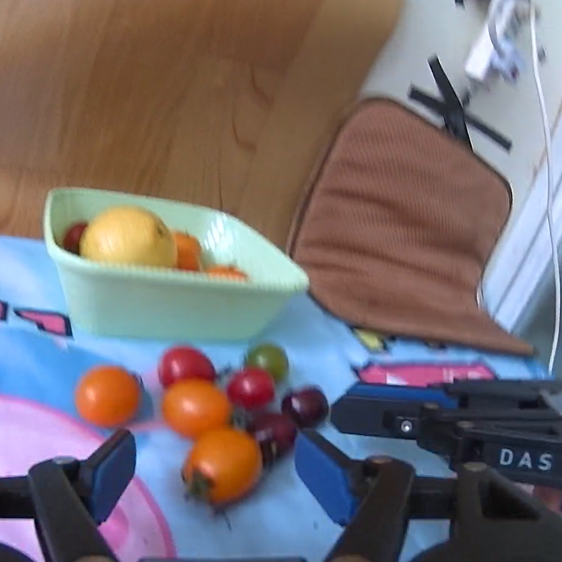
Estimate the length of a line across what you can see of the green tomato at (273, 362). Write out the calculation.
True span ≈ 2.5 cm
Edges: (250, 350), (288, 370)
Apparent span = √((288 - 250)² + (370 - 350)²) = 43 px
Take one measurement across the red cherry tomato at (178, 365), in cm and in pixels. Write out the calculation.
True span ≈ 2.8 cm
Edges: (157, 369), (210, 361)
Apparent span = √((210 - 157)² + (369 - 361)²) = 54 px
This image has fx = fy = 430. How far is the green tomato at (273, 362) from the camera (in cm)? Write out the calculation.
Distance = focal length · true span / apparent span = 430 · 2.5 / 43 = 25.0 cm
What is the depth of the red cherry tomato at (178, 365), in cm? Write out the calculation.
Distance = focal length · true span / apparent span = 430 · 2.8 / 54 = 22.3 cm
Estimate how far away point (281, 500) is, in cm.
19.0
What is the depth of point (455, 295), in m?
0.563
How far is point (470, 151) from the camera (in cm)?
46.9
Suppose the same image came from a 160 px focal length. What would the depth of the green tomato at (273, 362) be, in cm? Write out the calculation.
Distance = focal length · true span / apparent span = 160 · 2.5 / 43 = 9.3 cm
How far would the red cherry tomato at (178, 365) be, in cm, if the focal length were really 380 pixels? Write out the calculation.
Distance = focal length · true span / apparent span = 380 · 2.8 / 54 = 19.7 cm
